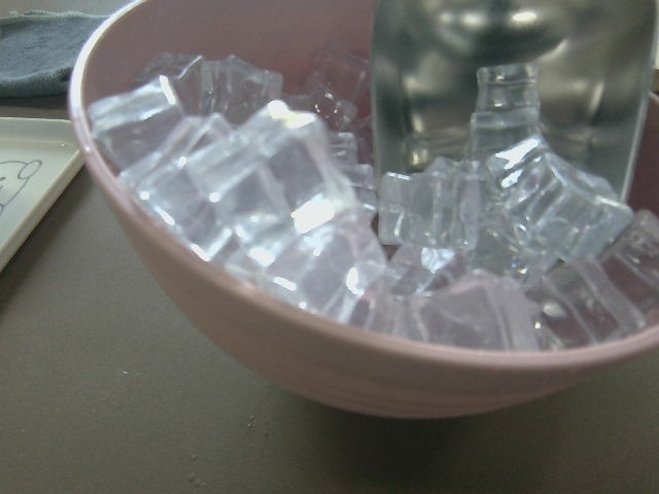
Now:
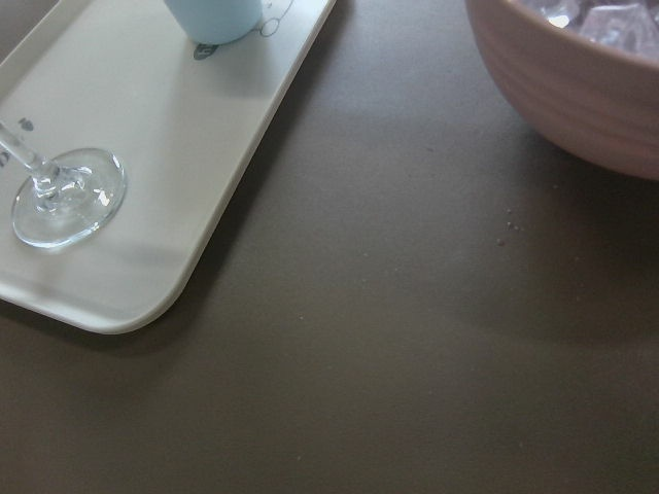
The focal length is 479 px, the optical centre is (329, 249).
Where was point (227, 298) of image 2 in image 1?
out of view
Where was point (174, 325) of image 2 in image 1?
out of view
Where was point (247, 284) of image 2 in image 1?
out of view
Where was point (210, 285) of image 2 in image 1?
out of view
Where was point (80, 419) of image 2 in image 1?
out of view
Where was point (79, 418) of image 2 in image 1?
out of view
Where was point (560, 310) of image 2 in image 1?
out of view
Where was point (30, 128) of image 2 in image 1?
out of view
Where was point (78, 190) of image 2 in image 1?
out of view
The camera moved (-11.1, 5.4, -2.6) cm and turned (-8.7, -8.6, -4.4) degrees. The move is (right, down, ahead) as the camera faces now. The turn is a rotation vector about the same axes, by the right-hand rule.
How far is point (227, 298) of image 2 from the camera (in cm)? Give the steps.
Same point in image 1: out of view, so can't triangulate
Depth by eye ≈ 23.5 cm
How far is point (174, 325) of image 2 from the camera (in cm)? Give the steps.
Same point in image 1: out of view, so can't triangulate
Depth by eye ≈ 23.2 cm
